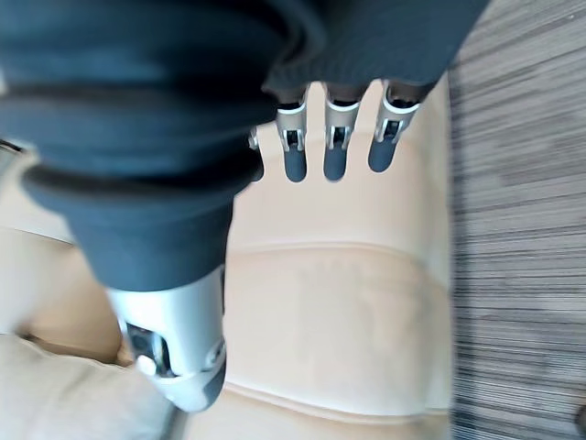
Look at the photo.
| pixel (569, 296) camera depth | 499 millimetres |
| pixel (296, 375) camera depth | 336 millimetres |
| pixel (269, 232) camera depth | 444 millimetres |
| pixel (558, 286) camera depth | 512 millimetres |
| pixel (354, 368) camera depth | 315 millimetres |
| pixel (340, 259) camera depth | 365 millimetres |
